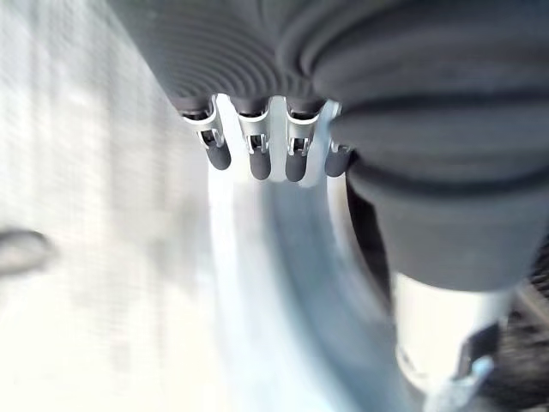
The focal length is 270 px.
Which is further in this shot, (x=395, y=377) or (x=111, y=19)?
(x=111, y=19)

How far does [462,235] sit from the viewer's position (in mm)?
67

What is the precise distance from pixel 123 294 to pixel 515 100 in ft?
1.560

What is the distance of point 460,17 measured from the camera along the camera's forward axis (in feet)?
0.144

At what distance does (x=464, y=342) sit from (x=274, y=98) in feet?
0.508

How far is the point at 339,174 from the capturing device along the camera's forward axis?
0.170 metres

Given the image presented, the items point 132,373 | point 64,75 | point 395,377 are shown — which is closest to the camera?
point 395,377

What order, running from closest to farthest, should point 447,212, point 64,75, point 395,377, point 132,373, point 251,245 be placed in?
point 447,212
point 395,377
point 251,245
point 64,75
point 132,373

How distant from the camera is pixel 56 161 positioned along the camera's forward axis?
0.331 meters

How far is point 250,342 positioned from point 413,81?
0.206 metres

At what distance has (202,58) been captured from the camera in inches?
3.03

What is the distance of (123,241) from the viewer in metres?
0.387

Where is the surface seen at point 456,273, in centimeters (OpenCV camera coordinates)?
(5.0, 1.5, 7.6)

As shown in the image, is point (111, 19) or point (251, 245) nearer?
point (251, 245)

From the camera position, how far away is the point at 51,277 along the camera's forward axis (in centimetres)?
36.3

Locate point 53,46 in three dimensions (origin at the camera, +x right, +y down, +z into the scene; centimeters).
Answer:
(-25.4, -19.7, 29.8)

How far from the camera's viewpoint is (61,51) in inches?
11.90

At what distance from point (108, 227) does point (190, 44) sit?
0.375 m

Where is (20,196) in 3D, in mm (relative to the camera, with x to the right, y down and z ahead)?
(-315, -32, 325)

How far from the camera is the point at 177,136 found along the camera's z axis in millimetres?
376

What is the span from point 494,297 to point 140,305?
1.511 ft

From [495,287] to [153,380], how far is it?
0.554m

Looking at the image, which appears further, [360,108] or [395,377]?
[395,377]
